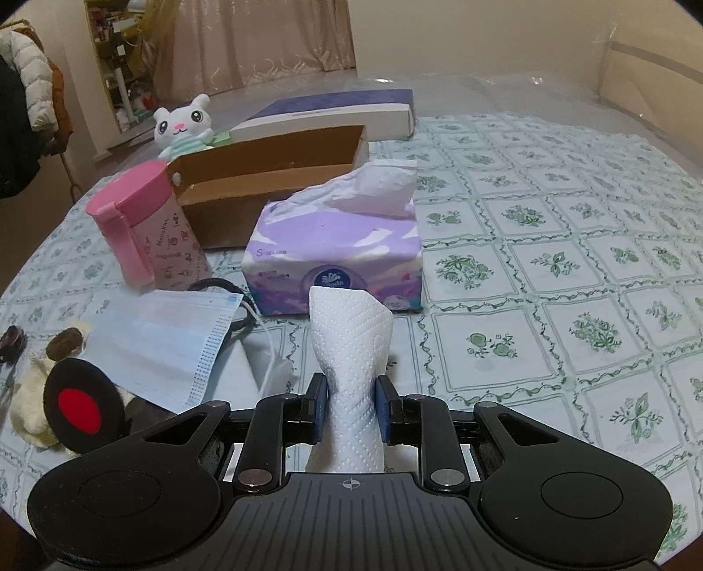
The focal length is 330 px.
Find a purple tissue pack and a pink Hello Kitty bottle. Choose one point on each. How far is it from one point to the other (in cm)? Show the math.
Purple tissue pack: at (334, 246), depth ≈ 23.0 cm
Pink Hello Kitty bottle: at (150, 224), depth ≈ 24.4 cm
Difference in the image plane ≈ 16.7 cm
Depth difference = 24.4 - 23.0 = 1.4 cm
Straight-line distance = √(difference in the image plane² + depth difference²) = √(16.7² + 1.4²) = 16.8 cm
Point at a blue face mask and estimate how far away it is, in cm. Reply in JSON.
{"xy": [163, 343], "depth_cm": 21.2}
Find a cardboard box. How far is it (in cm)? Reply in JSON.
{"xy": [264, 176], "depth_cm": 49.0}
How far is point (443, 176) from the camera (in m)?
0.415
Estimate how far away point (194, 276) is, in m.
0.306
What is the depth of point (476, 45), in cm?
100.5
